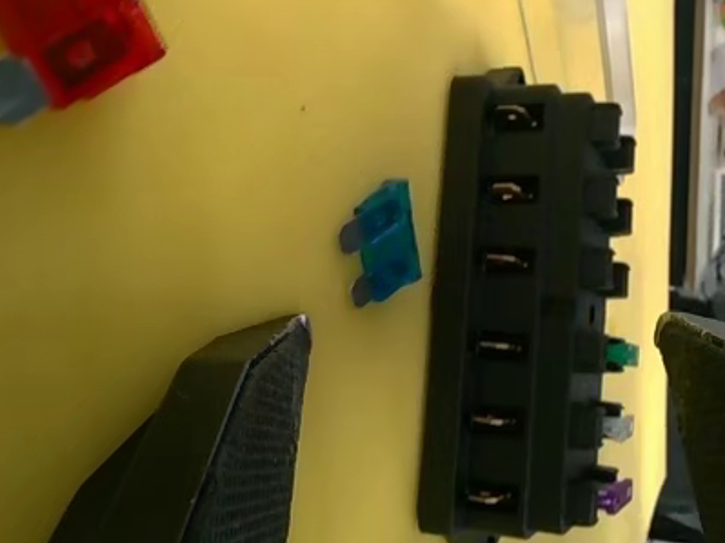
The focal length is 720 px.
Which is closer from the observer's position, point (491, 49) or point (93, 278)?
point (93, 278)

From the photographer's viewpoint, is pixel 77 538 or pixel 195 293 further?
pixel 195 293

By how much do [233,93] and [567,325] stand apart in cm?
8.1

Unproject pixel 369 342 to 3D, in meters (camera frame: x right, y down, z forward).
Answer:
(0.001, 0.012, 0.123)

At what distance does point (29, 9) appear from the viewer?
65 mm

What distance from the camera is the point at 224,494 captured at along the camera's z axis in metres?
0.062

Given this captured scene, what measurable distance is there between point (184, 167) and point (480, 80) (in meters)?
0.083

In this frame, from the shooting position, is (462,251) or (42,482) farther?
(462,251)

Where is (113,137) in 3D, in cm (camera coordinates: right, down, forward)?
(-2.6, -1.4, 7.6)

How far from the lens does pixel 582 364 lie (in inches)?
5.53

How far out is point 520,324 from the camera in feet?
0.465

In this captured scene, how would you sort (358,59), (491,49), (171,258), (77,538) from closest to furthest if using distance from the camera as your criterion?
(77,538) → (171,258) → (358,59) → (491,49)

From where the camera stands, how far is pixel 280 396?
0.077m

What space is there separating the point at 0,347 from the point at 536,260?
102mm

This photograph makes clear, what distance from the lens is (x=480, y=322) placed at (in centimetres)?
14.4

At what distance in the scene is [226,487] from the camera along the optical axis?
62 millimetres

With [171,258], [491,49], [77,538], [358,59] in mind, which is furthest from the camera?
[491,49]

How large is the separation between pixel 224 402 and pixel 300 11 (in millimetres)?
62

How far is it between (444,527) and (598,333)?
0.050 meters

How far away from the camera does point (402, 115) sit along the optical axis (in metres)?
0.130

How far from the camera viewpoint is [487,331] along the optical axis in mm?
143

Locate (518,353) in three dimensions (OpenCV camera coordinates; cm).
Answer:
(3.2, 1.7, 14.1)

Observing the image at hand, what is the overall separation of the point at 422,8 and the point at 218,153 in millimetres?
65
